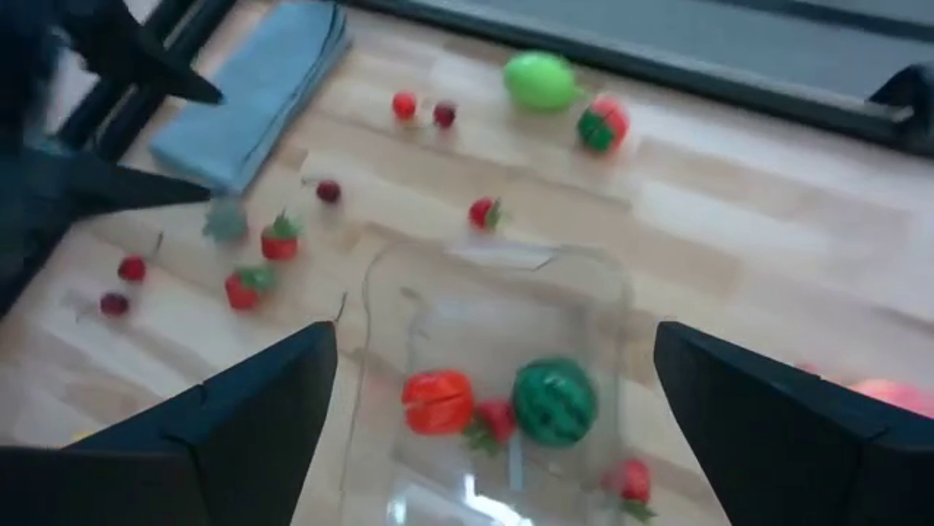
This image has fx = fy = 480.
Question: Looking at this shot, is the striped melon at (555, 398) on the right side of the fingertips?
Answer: yes

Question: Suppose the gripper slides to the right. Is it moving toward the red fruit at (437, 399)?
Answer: no

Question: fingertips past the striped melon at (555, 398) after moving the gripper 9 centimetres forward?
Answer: no

